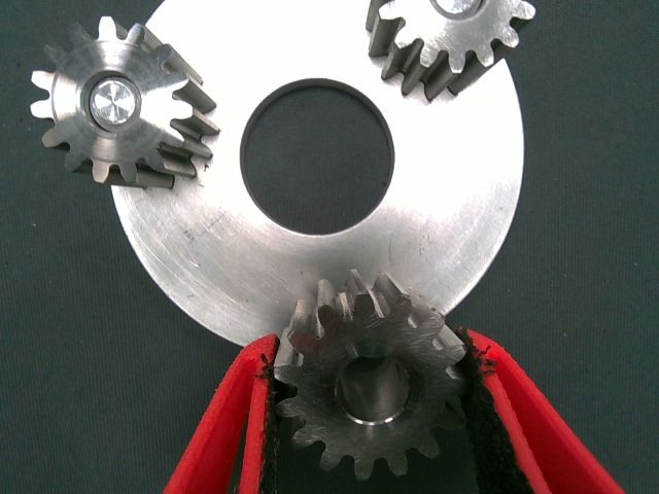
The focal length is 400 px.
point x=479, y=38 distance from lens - 9.8 centimeters
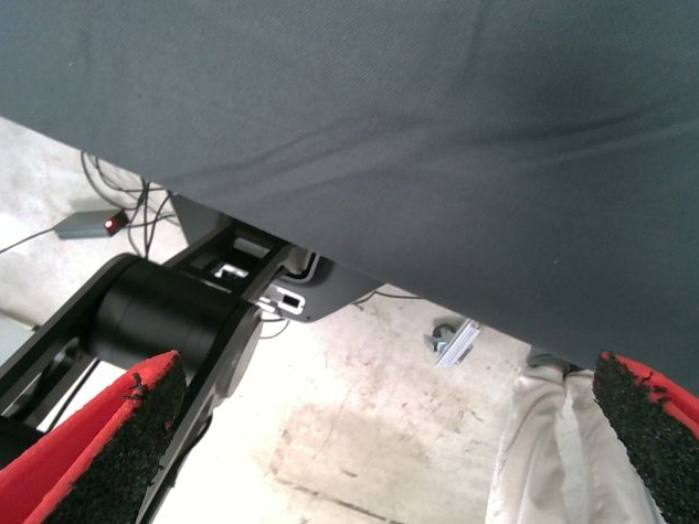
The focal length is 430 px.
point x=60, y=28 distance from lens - 14.4 centimeters
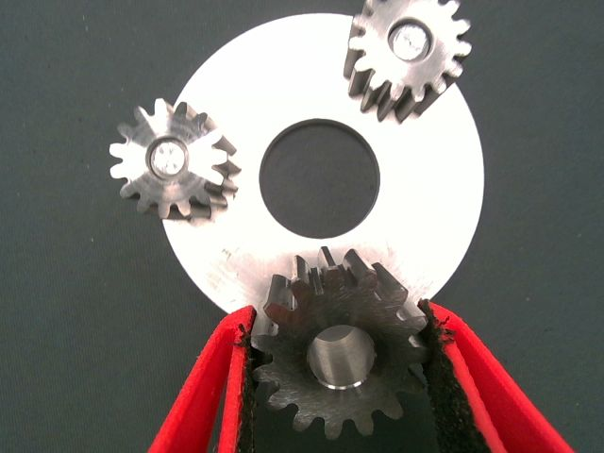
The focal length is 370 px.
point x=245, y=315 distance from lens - 8.8 centimeters
